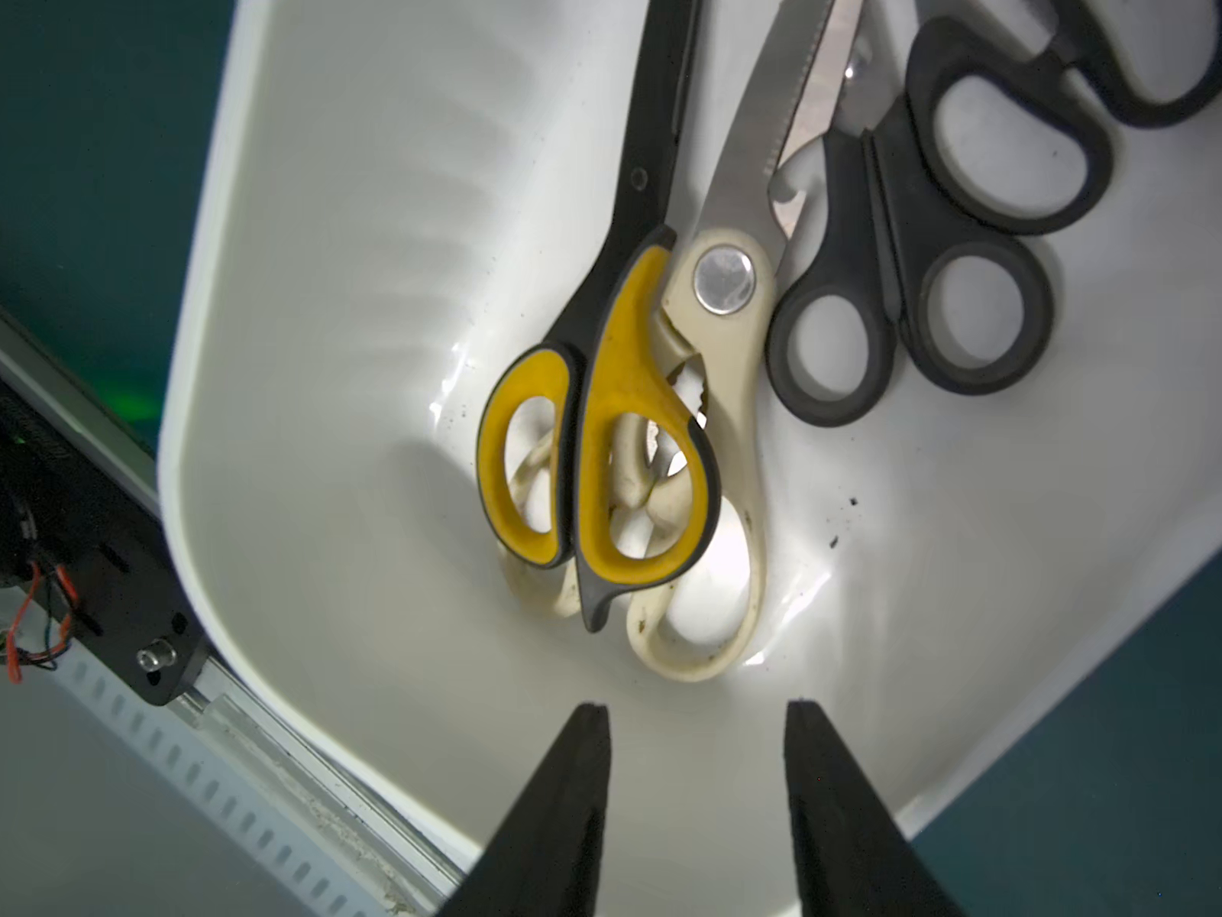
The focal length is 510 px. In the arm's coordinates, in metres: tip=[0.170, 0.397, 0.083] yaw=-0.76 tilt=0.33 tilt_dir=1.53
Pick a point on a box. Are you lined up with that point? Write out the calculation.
Box: at (347, 238)
Where the gripper would land: (732, 588)
Error right in the image ≈ -0.084 m
Error up in the image ≈ 0.088 m
Image right, in the arm's axes = (cos(yaw), sin(yaw)) = (cos(-0.76), sin(-0.76)) = (0.725, -0.689)
Image up, in the arm's axes = (-sin(yaw), cos(yaw)) = (0.689, 0.725)
Move = error right · image right + error up · image up = -0.084 · (0.725, -0.689) + 0.088 · (0.689, 0.725) = (0.000, 0.122) m
Target = tip + move = (0.170, 0.397) + (0.000, 0.122) = (0.170, 0.519) m
Distance to move = √(0.000² + 0.122²) = 0.122 m
Lined up (within 0.02 m)? 0.122 ≥ 0.02, so no
